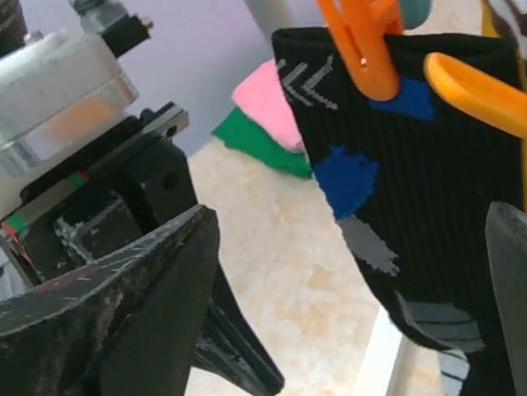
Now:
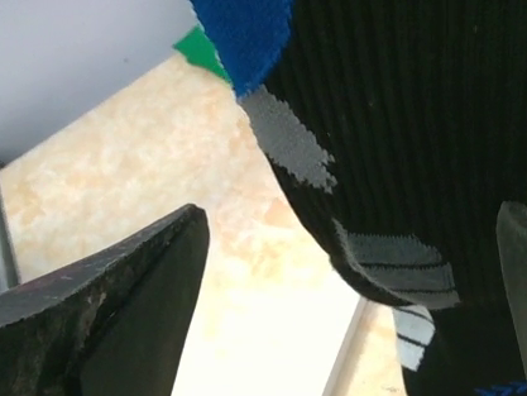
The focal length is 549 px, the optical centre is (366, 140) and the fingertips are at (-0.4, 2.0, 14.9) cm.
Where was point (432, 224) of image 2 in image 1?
[463, 296]
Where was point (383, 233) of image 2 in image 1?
[430, 301]
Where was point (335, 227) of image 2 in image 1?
[397, 297]
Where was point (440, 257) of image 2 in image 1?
[469, 317]
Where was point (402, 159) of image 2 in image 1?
[440, 256]
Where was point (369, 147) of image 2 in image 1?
[420, 250]
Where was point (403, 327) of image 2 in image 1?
[446, 366]
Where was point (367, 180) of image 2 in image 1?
[419, 269]
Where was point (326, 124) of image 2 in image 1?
[393, 236]
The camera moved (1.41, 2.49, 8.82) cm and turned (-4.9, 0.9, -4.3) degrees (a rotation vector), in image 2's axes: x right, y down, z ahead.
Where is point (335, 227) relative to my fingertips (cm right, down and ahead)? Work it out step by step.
Same point in image 1: (397, 297)
Lens distortion: small
With the camera's turn undone = (397, 297) rotated by (4.9, -0.9, 4.3) degrees = (378, 249)
Disparity in x = 378 - 335 = 43 px
Pixels from centre = 378 - 366 = 12 px
Depth = (focal length * move right - pixels from centre * move ahead) / disparity = (549 * 1.41 - 12 * 8.82) / 43 = (774.09 - 105.84) / 43 = 668.25 / 43 = 15.5 cm
Right of the camera = (x - centre x) * depth / focal length = (335 - 366) * 15.5 / 549 = -0.9 cm
Down from the camera = (y - centre y) * depth / focal length = (227 - 140) * 15.5 / 549 = 2.5 cm
From the fingertips = (right, down, depth) - fingertips = (-0.9, 2.5, 15.5) - (-0.4, 2.0, 14.9) = (-0.5, 0.5, 0.6) cm
Between the fingers? yes
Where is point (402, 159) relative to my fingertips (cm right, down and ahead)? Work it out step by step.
Same point in image 1: (440, 256)
Lens distortion: small
With the camera's turn undone = (440, 256) rotated by (4.9, -0.9, 4.3) degrees = (423, 212)
Disparity in y = 212 - 159 = 53 px
Pixels from centre = 212 - 140 = 72 px
Depth = (focal length * move down - pixels from centre * move ahead) / disparity = (549 * 2.49 - 72 * 8.82) / 53 = (1367.01 - 635.04) / 53 = 731.97 / 53 = 13.8 cm
Right of the camera = (x - centre x) * depth / focal length = (402 - 366) * 13.8 / 549 = 0.9 cm
Down from the camera = (y - centre y) * depth / focal length = (159 - 140) * 13.8 / 549 = 0.5 cm
From the fingertips = (right, down, depth) - fingertips = (0.9, 0.5, 13.8) - (-0.4, 2.0, 14.9) = (1.3, -1.5, -1.1) cm
Between the fingers? maybe
